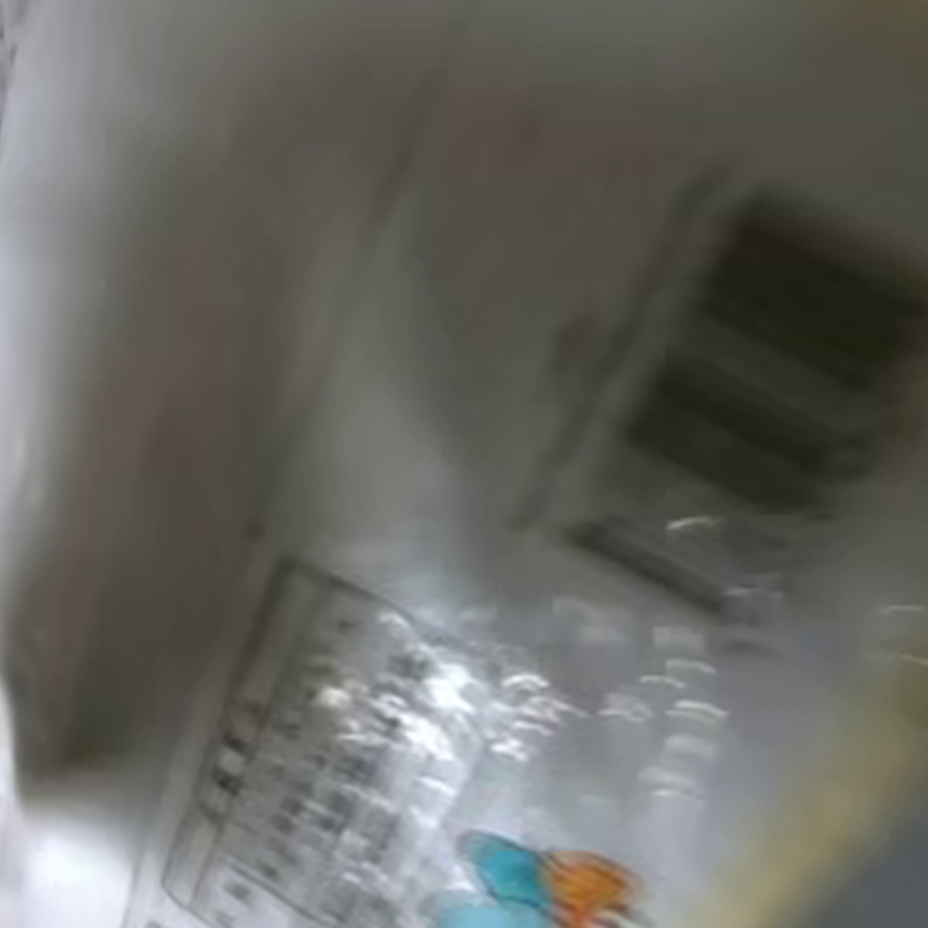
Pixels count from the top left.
The true width of the barcode located at <772, 407> is 15 millimeters.
Based on the photo, the length of the barcode located at <772, 407> is estimated at 25 millimeters.
The distance from the camera to the barcode located at <772, 407> comes out to 71 millimeters.
